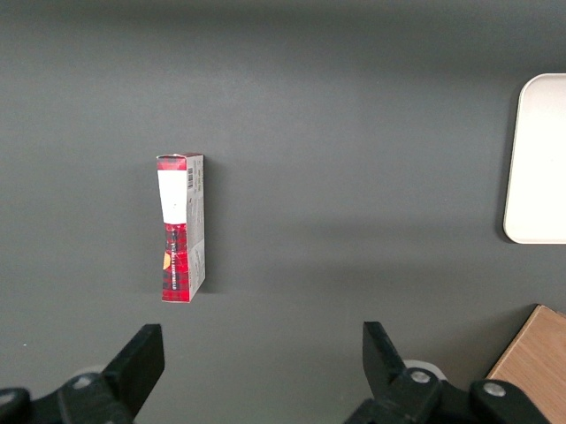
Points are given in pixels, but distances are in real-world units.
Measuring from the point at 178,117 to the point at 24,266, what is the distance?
1.163ft

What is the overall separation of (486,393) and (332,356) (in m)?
0.545

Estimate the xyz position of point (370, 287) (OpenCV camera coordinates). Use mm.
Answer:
(142, 119, 575)

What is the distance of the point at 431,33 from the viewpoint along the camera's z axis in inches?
19.80

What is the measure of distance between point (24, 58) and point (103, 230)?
0.899ft

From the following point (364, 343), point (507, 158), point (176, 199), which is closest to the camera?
point (364, 343)

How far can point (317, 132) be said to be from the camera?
1.733 ft

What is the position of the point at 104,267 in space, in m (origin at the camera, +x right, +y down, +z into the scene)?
(-0.298, 0.084, 0.563)

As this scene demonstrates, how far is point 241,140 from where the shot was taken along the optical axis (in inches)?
20.84

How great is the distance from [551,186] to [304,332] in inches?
18.38

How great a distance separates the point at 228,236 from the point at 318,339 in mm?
237

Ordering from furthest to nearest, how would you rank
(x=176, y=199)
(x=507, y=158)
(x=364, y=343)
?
(x=507, y=158) > (x=176, y=199) > (x=364, y=343)

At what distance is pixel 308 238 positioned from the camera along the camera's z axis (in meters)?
0.559

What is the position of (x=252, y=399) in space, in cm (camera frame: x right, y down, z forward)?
(-5.9, 32.8, 61.0)

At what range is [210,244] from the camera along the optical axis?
0.560 metres

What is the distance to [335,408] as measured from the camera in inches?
24.43

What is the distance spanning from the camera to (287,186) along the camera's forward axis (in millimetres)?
544

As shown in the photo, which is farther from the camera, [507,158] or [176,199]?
[507,158]

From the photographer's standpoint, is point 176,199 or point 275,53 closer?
point 176,199

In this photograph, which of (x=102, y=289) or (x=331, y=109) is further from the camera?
(x=102, y=289)

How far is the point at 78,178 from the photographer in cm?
53.5

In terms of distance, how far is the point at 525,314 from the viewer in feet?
1.929

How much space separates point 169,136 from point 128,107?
0.074 metres
